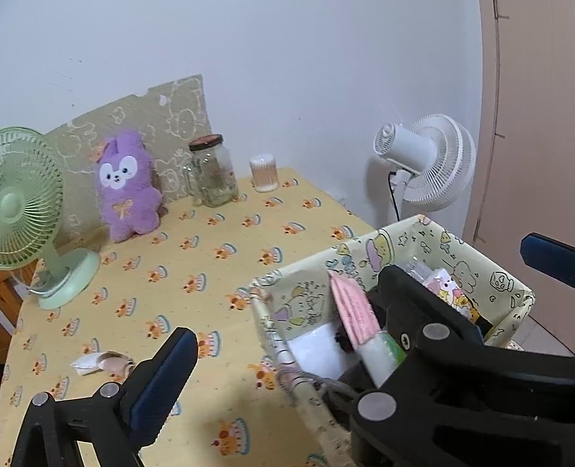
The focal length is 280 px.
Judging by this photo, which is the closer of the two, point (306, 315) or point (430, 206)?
point (306, 315)

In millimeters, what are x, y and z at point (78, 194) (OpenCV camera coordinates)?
(-501, -99, 542)

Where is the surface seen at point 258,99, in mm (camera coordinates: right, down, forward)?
(-75, -325, 637)

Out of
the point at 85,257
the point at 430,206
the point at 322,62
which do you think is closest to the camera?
the point at 85,257

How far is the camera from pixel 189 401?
240 mm

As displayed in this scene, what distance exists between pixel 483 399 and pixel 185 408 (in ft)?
0.908

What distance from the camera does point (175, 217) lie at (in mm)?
585

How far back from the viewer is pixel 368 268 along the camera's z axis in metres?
0.270

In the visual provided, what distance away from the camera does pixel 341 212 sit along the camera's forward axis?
0.498 m

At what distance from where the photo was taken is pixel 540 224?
0.792m

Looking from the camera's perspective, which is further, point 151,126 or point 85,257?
point 151,126

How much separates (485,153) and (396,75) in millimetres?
573

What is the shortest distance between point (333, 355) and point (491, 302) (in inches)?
6.32

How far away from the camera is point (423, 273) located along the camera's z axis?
0.743ft

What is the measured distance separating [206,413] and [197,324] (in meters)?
0.121

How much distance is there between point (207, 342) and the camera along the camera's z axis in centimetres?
30.3

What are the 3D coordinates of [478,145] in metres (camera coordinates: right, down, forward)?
(0.812, -0.396, 0.984)

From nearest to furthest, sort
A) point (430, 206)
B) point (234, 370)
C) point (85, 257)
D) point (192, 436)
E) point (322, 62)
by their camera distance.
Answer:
1. point (192, 436)
2. point (234, 370)
3. point (85, 257)
4. point (322, 62)
5. point (430, 206)

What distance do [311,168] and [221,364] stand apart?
0.619 metres

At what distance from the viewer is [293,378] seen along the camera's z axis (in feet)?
0.504

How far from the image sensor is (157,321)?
34.0 cm

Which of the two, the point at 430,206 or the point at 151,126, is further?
the point at 430,206

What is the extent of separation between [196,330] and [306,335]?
13.8 cm
